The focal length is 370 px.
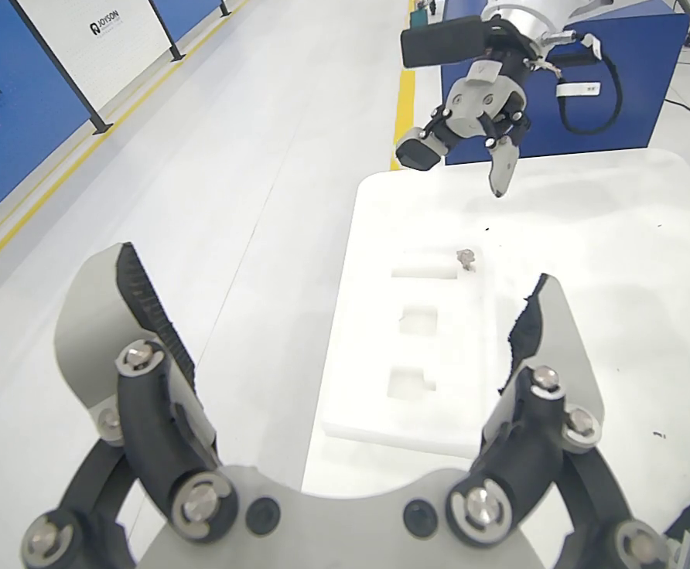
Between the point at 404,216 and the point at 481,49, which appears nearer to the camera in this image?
the point at 481,49

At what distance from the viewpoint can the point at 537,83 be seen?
64.8 cm

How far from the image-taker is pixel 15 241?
214.2 centimetres

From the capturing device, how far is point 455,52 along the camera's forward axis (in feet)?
0.913

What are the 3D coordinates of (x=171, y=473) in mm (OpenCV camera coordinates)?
(-32, 35, 70)

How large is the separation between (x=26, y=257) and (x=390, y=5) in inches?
138.26

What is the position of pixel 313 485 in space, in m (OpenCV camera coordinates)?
(-0.035, 0.227, 0.430)

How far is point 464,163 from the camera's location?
80.6cm

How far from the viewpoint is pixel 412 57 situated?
303mm

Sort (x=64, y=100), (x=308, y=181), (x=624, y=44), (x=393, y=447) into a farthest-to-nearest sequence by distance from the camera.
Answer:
(x=64, y=100) → (x=308, y=181) → (x=624, y=44) → (x=393, y=447)

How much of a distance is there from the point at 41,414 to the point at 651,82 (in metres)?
1.978

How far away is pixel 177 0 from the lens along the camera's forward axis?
3662mm

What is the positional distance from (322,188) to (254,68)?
76.88 inches

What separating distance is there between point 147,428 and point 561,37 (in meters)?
0.439

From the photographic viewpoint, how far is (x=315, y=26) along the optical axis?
328.3cm

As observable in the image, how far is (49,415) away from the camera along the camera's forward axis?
1.305 metres

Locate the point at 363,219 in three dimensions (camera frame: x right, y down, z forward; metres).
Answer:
(0.036, -0.123, 0.693)

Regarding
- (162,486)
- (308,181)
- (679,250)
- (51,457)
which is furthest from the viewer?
(308,181)

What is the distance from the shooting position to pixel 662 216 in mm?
553

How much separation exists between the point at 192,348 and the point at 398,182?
1012 millimetres

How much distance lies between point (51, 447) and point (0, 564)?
0.345 m

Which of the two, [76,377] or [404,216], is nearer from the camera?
[76,377]

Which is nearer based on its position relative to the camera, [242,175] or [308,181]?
[308,181]
